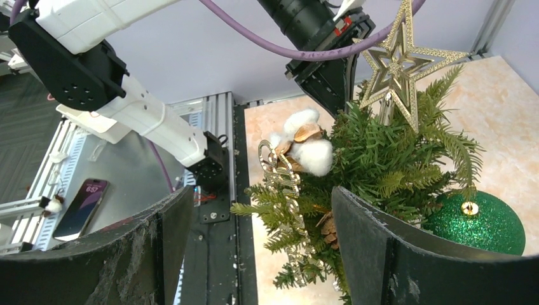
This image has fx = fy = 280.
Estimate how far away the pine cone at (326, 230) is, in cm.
24.4
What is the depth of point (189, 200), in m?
0.139
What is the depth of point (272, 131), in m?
0.729
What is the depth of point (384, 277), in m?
0.083
